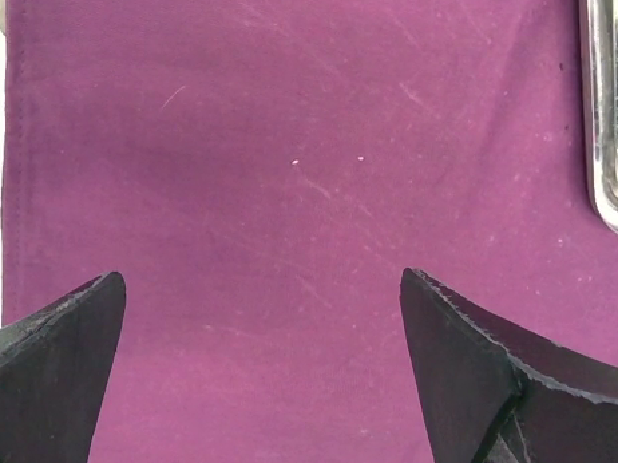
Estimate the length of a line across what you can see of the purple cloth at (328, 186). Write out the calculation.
Physical size ≈ 25.4 cm
Edges: (6, 186), (583, 186)
Apparent size = 583 - 6 = 577 px
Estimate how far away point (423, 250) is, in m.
0.241
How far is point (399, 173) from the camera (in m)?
0.228
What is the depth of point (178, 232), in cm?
21.7
